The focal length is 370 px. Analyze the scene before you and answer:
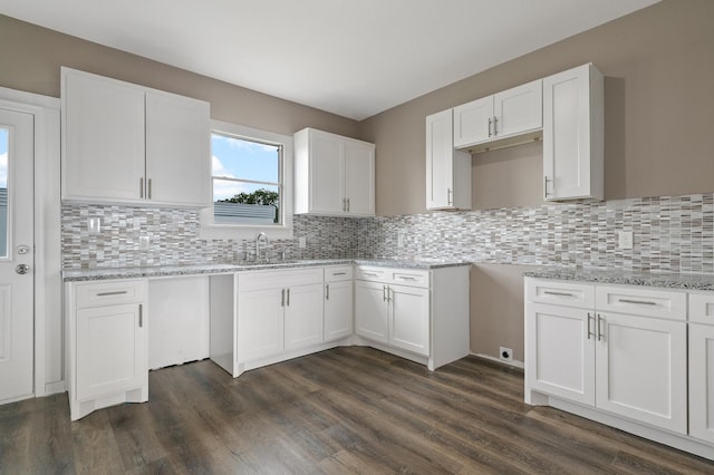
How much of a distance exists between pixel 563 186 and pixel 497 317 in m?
1.34

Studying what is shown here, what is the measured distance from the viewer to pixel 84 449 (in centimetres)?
206

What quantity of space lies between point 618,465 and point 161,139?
12.2 ft

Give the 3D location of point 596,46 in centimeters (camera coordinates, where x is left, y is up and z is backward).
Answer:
(-182, 145, -284)

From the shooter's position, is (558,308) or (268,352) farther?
(268,352)

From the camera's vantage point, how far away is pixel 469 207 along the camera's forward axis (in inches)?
143

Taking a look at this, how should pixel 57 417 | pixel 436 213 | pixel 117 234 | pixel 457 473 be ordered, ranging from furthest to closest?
1. pixel 436 213
2. pixel 117 234
3. pixel 57 417
4. pixel 457 473

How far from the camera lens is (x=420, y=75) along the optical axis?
3.64 meters

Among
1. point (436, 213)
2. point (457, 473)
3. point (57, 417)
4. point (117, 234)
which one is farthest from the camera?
point (436, 213)

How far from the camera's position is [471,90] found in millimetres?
3648

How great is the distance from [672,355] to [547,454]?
86cm

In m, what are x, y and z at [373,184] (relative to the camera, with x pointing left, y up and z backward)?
(-0.20, 0.66, -4.68)

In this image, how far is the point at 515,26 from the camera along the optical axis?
280 cm

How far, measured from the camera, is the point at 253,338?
3252 mm

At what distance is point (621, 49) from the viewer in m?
2.71

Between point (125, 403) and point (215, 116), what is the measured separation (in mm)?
2596

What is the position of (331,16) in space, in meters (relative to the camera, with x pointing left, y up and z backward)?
(0.18, 1.59, -2.68)

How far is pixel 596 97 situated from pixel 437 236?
6.06 feet

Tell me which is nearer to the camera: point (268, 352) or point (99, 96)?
point (99, 96)

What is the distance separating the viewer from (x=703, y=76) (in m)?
2.39

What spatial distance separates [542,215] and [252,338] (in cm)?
270

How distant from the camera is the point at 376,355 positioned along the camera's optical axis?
3736 mm

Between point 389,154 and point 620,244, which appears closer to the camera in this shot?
point 620,244
